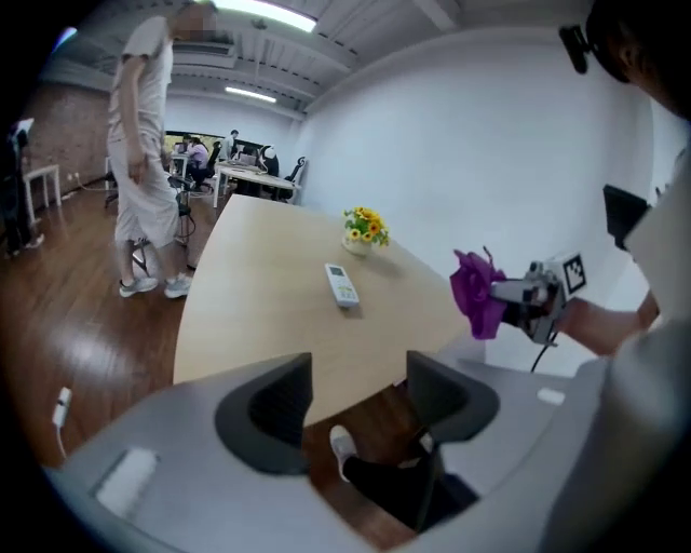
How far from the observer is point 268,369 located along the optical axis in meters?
0.08

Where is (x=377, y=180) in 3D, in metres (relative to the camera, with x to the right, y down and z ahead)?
(0.245, -0.802, 1.262)

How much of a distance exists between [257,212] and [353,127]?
5.953 feet

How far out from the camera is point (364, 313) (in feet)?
1.12

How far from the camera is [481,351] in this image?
61.4 cm

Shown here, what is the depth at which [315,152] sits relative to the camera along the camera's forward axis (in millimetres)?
2412

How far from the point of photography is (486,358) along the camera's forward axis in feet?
1.93

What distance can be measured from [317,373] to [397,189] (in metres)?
1.24

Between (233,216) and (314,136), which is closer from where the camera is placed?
(233,216)

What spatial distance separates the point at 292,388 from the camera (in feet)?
0.27

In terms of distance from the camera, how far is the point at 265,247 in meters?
0.42

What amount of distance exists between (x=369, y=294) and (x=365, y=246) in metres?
0.24

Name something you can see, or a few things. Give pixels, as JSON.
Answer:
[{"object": "shoe", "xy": [342, 446]}]

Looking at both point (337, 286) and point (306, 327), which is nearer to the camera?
point (306, 327)

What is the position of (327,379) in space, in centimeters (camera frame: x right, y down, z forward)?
(-2.8, 14.2, 19.7)

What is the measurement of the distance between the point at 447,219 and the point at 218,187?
315.7cm

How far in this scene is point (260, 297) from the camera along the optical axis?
0.889 ft

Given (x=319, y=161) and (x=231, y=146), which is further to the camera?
(x=231, y=146)
